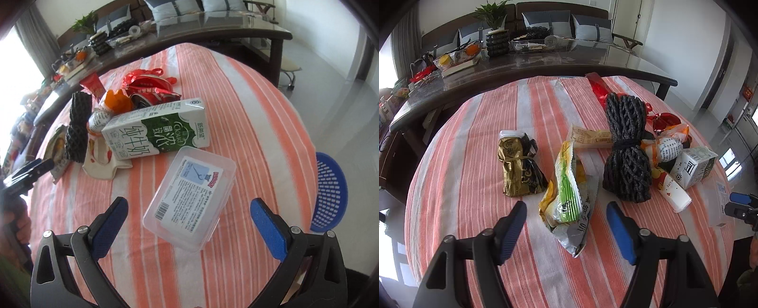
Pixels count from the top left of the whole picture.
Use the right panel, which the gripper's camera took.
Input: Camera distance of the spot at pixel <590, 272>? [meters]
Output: 0.112 m.
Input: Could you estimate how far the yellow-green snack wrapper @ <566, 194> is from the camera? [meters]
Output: 0.104 m.
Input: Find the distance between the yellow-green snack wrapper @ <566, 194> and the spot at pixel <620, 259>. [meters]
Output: 0.098 m.
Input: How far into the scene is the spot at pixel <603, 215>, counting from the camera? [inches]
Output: 5.8 in.
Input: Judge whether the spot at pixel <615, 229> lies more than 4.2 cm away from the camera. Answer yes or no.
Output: Yes.
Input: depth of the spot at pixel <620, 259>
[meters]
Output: 0.120 m.
